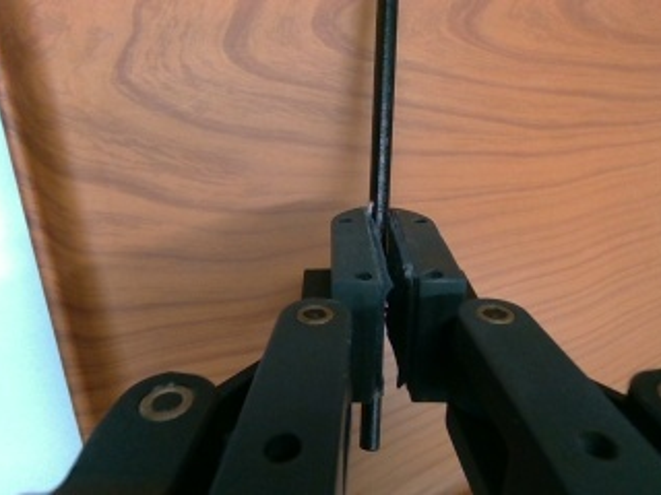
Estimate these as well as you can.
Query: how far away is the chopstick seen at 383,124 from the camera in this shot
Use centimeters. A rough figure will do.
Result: 11 centimeters
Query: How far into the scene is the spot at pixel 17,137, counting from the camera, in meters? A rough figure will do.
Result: 0.10 meters
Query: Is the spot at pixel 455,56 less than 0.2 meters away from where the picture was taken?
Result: Yes
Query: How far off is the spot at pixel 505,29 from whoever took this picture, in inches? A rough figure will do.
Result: 6 inches
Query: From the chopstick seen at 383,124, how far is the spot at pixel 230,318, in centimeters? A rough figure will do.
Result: 6 centimeters
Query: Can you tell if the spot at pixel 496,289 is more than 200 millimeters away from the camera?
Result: No
